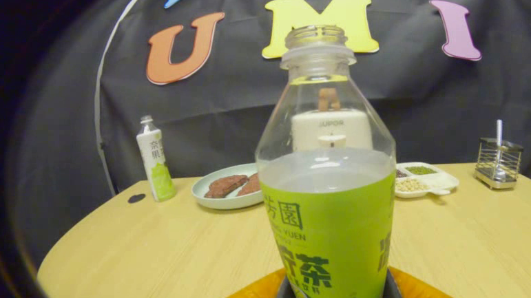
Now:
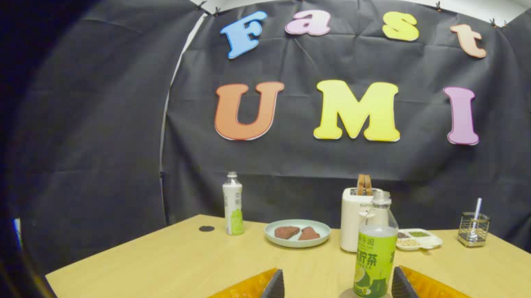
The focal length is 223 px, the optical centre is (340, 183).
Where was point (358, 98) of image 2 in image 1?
[319, 11]
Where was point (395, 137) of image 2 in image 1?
[373, 47]
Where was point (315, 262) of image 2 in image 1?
[254, 228]
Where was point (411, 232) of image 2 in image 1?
[409, 168]
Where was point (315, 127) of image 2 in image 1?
[264, 47]
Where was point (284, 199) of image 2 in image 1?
[232, 142]
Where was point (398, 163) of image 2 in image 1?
[379, 78]
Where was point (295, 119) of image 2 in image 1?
[238, 44]
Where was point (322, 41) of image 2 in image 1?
out of view
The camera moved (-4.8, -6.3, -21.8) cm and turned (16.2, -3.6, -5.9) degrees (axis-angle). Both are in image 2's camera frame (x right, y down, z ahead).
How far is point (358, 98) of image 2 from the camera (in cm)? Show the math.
Match in image 1: (319, 11)
Lens distortion: too large to triangulate
Depth by eye ≈ 80.9 cm
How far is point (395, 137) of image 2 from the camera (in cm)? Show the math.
Match in image 1: (373, 47)
Lens distortion: too large to triangulate
Depth by eye ≈ 81.5 cm
